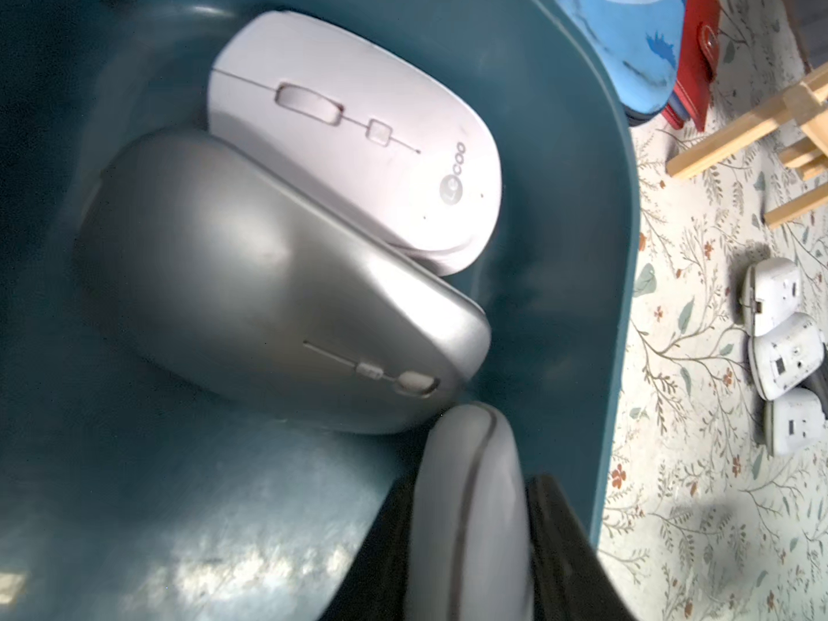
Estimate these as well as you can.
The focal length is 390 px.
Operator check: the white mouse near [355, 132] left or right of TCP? left
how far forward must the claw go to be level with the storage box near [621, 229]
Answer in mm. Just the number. 58
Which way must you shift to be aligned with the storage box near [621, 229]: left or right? right
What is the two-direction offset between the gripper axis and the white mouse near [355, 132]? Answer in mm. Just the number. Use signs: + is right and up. (-32, 72)
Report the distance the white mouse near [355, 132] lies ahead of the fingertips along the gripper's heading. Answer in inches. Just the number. 2.1
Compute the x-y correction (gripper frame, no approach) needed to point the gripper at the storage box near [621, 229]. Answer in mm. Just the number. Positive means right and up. (50, 43)
